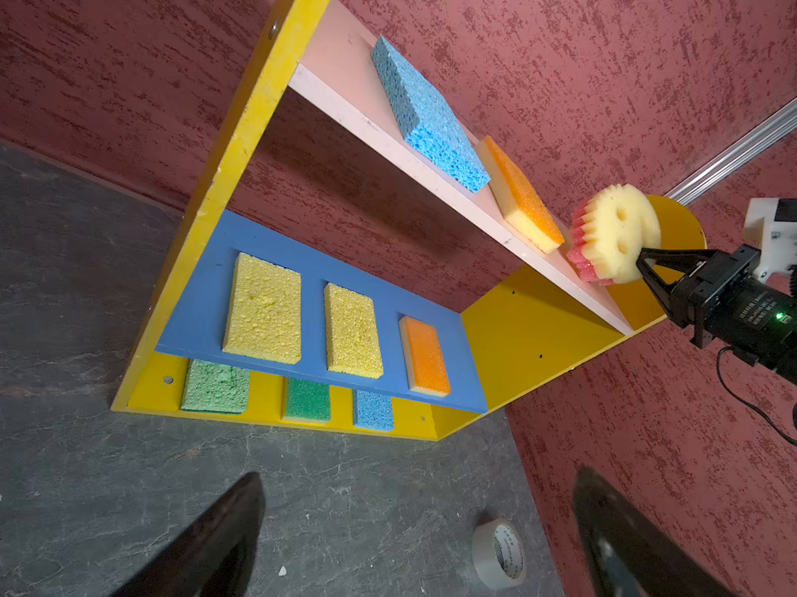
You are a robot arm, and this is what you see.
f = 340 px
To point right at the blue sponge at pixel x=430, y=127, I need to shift 0 inches to the right and 3 inches up.
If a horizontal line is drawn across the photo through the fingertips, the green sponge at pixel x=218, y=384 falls above it.
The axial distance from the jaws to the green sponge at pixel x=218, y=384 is 11 inches.
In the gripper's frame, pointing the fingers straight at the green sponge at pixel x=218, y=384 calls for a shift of 10 inches to the left and 8 inches down.
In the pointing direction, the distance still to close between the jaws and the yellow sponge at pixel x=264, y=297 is 11 inches.
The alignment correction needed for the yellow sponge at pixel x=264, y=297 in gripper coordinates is 7 inches to the left and 3 inches down.
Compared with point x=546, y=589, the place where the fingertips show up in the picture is higher.
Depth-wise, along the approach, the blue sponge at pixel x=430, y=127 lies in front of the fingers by 7 inches.
